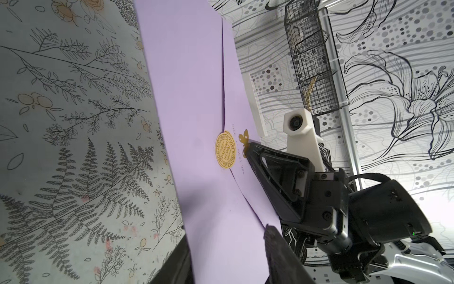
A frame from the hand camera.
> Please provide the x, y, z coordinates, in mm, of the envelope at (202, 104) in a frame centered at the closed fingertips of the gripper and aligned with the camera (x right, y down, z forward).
[-17, -73, 6]
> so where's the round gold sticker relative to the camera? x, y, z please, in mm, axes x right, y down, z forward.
[-3, 4, 125]
